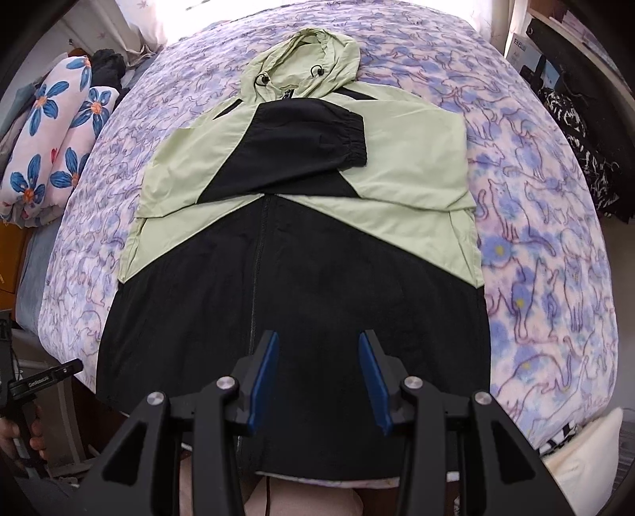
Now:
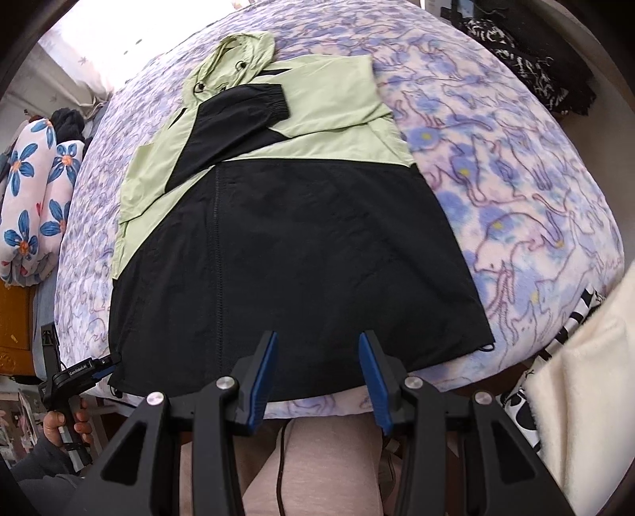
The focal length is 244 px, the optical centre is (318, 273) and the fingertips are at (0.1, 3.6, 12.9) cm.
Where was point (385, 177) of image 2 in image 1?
[453, 293]
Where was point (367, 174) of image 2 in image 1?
[437, 285]
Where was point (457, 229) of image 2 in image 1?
[494, 362]
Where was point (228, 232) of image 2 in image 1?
[268, 299]
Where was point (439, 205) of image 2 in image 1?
[489, 337]
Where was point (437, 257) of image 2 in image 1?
[470, 390]
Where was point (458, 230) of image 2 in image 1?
[494, 364]
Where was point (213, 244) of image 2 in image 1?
[249, 304]
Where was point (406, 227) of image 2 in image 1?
[455, 356]
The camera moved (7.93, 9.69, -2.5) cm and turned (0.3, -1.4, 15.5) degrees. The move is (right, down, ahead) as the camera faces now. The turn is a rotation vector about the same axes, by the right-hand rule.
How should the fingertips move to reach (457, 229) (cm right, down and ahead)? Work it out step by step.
Same point in image 1: (494, 362)
Lens distortion: too large to triangulate
Estimated depth ≈ 23.9 cm
Right of the camera ≈ 15.6 cm
Down from the camera ≈ -4.9 cm
From the fingertips = (right, down, depth) - fingertips = (15.6, -4.9, 23.9) - (0.1, 3.6, 12.9) = (15.5, -8.5, 11.0) cm
Would closing now pinch that exact spot? no
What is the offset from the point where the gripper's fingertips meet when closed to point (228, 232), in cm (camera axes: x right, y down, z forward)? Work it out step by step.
Same point in image 1: (268, 299)
Lens distortion: small
Without the rotation = (268, 299) rotated by (-0.3, 1.4, -15.5) degrees = (283, 312)
Shift in y = 312 - 232 = 80 px
Pixels from centre = 312 - 273 = 39 px
Depth = (focal length × move down - pixels from centre × move ahead) / shift = (244 × 9.69 - 39 × (-2.5)) / 80 = (2364.36 - (-97.5)) / 80 = 2461.86 / 80 = 30.8 cm
Right of the camera ≈ -12.1 cm
Down from the camera ≈ -5.5 cm
From the fingertips = (right, down, depth) - fingertips = (-12.1, -5.5, 30.8) - (0.1, 3.6, 12.9) = (-12.2, -9.1, 17.9) cm
Would closing now pinch that exact spot? no
